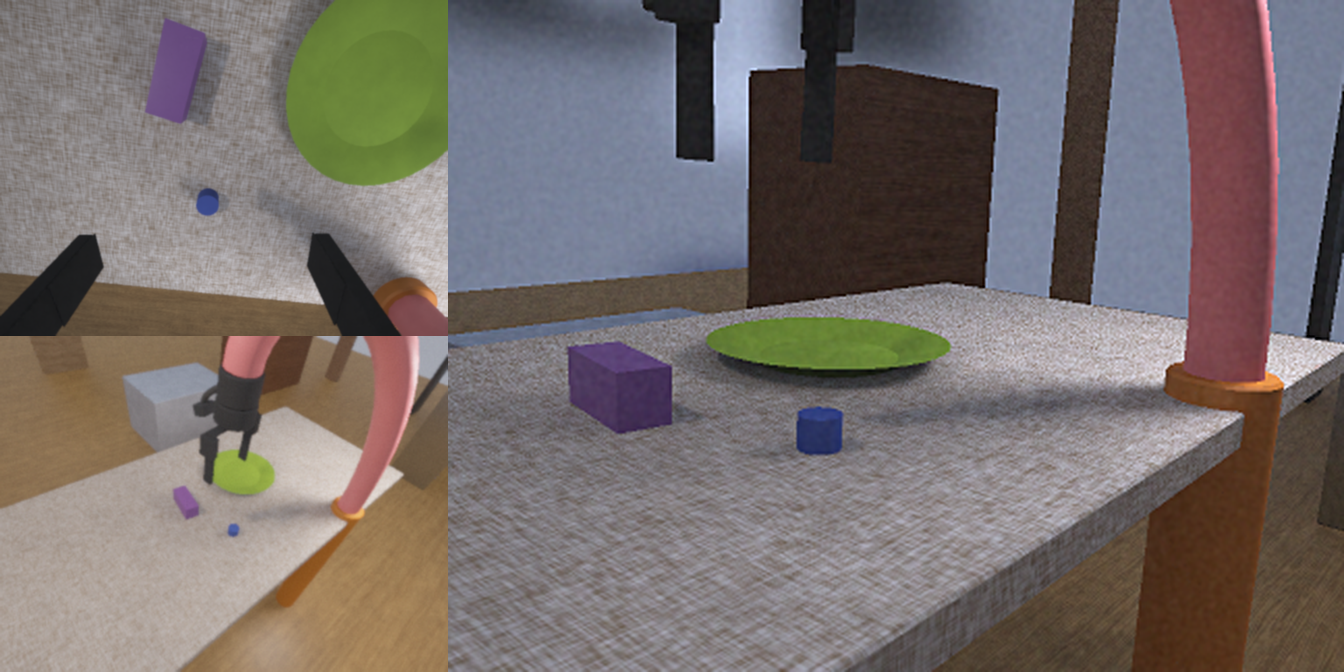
Query: Kindly provide the distance between the cylinder near (207, 202) and the plate near (372, 90). In cm, please. Leave out the unit.
Result: 22.9
Query: What depth would a depth sensor at the camera report for the plate near (372, 90), in cm? Leave out the unit.
Result: 24.9
Query: How much more distant than the block near (176, 71) is the cylinder near (207, 202), in cm? Leave out the unit.
Result: 6.4
